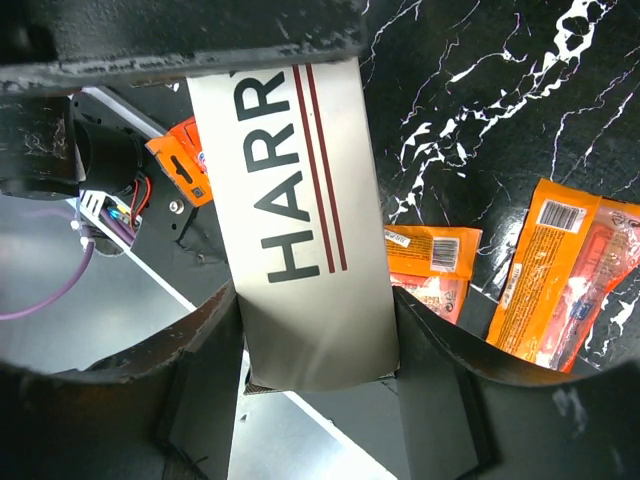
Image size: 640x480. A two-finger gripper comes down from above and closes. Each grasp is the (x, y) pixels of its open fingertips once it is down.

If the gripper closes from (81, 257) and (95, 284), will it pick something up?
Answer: No

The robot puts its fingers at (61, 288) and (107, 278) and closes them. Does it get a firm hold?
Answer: Yes

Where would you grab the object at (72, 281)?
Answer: [[75, 264], [102, 288]]

